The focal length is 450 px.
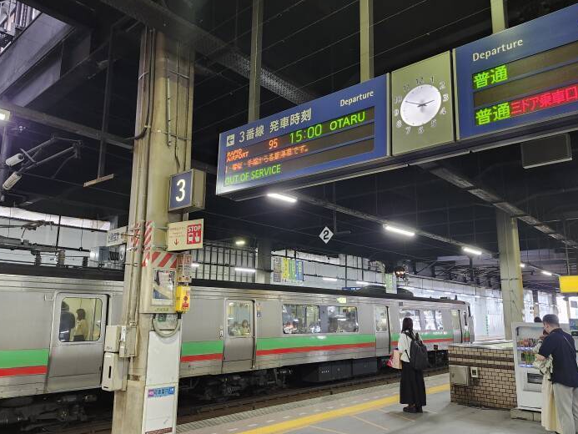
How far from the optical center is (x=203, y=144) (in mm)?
11233

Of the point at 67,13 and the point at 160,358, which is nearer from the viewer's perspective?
the point at 160,358

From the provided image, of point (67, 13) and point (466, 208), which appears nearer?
point (67, 13)

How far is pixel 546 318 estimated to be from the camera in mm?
5800

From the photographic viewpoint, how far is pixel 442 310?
1739 centimetres

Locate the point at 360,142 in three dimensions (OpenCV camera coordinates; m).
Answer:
(0.65, -0.68, 4.15)

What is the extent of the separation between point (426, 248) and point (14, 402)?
2205 cm

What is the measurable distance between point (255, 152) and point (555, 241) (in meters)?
20.4

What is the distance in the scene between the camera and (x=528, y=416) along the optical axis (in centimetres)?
689

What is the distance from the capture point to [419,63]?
12.9 feet

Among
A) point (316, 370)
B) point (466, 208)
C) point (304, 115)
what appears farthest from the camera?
point (466, 208)

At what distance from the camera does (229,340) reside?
915 cm

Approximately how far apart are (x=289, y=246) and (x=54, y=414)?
16991 millimetres

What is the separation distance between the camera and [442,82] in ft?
12.3

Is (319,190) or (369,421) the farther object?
(319,190)

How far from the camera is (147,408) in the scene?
450cm

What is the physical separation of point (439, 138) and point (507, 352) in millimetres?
5547

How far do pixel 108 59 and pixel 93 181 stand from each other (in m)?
1.84

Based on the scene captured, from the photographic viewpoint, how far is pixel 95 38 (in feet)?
22.0

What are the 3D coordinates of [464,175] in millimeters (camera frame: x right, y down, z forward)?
(4112, -966, 10732)

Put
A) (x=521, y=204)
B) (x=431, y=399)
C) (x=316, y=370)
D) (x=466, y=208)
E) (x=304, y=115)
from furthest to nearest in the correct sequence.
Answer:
(x=466, y=208) > (x=521, y=204) > (x=316, y=370) > (x=431, y=399) > (x=304, y=115)

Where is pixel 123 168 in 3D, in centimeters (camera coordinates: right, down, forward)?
(-444, -131, 1216)

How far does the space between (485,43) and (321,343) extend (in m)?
9.24
